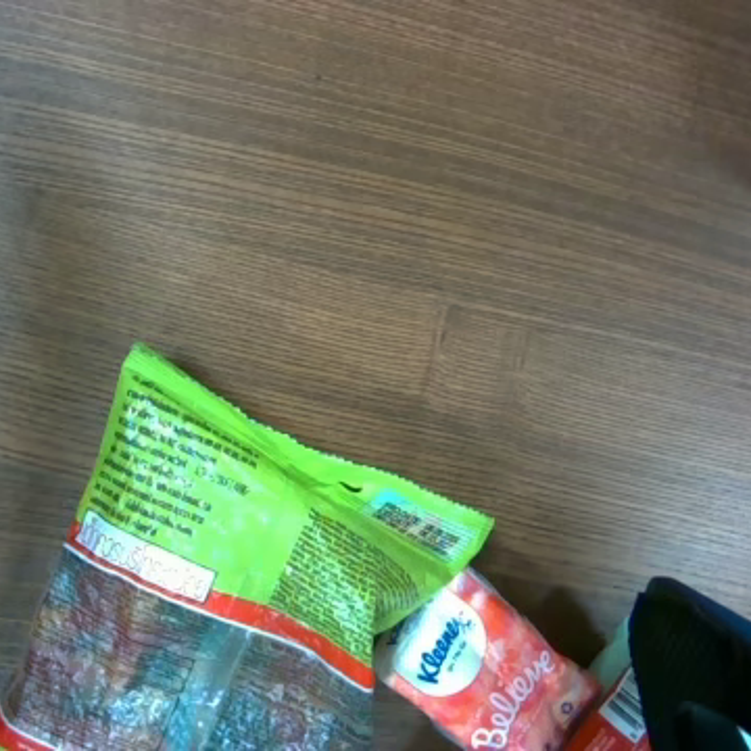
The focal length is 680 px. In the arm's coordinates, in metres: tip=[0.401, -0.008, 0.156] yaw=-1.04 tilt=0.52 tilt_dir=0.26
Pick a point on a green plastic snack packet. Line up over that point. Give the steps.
Green plastic snack packet: at (257, 549)
Going straight down, the gripper lands at: (235, 495)
Offset right in the picture: about 0.008 m
Offset up in the picture: about -0.018 m
Picture right, in the arm's axes = (cos(yaw), sin(yaw)) = (cos(-1.04), sin(-1.04)) = (0.506, -0.862)
Picture up, in the arm's axes = (-sin(yaw), cos(yaw)) = (0.862, 0.506)
Move = offset right * picture right + offset up * picture up = 0.008 * (0.506, -0.862) + (-0.018) * (0.862, 0.506) = (-0.011, -0.016) m
New position = tip + move = (0.401, -0.008) + (-0.011, -0.016) = (0.390, -0.024) m
Distance to move = sqrt((-0.011)^2 + (-0.016)^2) = 0.019 m
Lined up before moving (within 0.02 m)? 0.019 < 0.02, so yes
